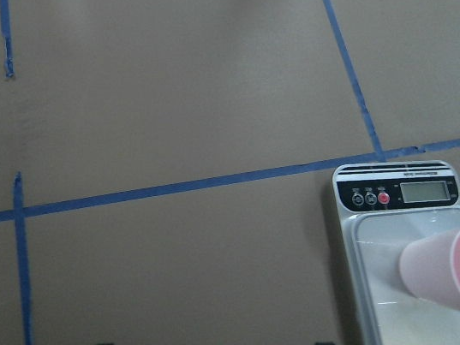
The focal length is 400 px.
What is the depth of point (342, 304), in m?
0.41
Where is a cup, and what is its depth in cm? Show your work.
Pixel: (430, 259)
Endpoints: (429, 236), (429, 300)
Size in the image = 300 − 236 = 64 px
Actual size ≈ 5.5 cm
Depth = focal length × actual size / size in the image = 400 × 5.5 / 64 = 34.4 cm
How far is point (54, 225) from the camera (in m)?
0.40
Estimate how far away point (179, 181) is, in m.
0.42
